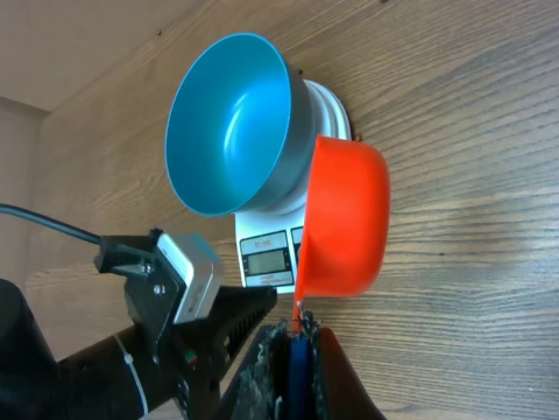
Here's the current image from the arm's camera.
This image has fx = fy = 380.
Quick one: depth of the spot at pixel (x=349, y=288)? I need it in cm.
12.8
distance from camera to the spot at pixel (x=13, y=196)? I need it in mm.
886
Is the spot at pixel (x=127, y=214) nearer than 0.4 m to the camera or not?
no
